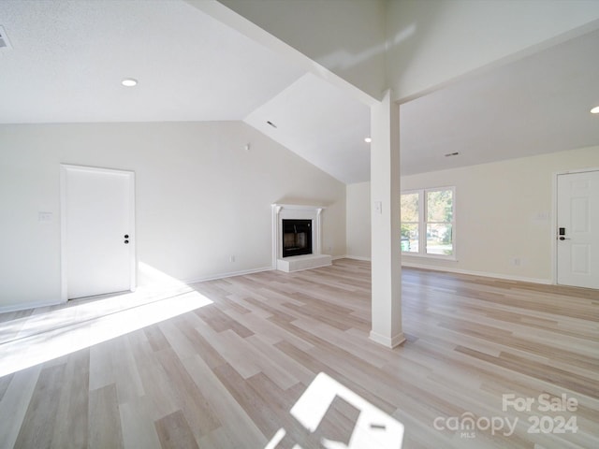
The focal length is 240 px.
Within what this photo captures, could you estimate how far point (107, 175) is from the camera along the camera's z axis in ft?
12.7

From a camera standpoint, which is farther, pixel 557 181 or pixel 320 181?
pixel 320 181

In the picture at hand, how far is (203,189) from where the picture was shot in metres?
4.79

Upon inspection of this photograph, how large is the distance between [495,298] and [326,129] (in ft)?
13.4

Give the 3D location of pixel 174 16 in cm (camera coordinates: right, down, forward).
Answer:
(-100, -166, 190)

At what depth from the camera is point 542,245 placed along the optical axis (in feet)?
14.6

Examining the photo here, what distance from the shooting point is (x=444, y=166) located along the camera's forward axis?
543 cm

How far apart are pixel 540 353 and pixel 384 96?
2.75m

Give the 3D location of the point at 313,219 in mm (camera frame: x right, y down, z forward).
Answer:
(387, -147, 6789)

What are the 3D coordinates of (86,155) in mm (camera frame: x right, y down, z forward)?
(-3257, -1052, 3639)

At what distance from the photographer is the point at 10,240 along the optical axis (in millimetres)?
3174

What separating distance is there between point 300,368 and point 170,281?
3407mm

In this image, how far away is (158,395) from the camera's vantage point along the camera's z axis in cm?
167

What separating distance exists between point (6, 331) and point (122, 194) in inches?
86.9

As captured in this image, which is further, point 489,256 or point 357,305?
point 489,256

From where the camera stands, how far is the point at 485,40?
1.71 meters

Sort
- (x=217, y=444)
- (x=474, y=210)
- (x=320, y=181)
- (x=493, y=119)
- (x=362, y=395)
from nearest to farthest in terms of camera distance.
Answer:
(x=217, y=444), (x=362, y=395), (x=493, y=119), (x=474, y=210), (x=320, y=181)

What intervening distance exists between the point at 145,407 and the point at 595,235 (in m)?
6.58

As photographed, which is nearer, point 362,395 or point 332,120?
point 362,395

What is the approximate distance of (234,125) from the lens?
518 centimetres

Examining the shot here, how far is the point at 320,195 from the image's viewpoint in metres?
6.97

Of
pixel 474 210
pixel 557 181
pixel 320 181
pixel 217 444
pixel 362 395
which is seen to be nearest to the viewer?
pixel 217 444

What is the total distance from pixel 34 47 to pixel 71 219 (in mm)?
2567
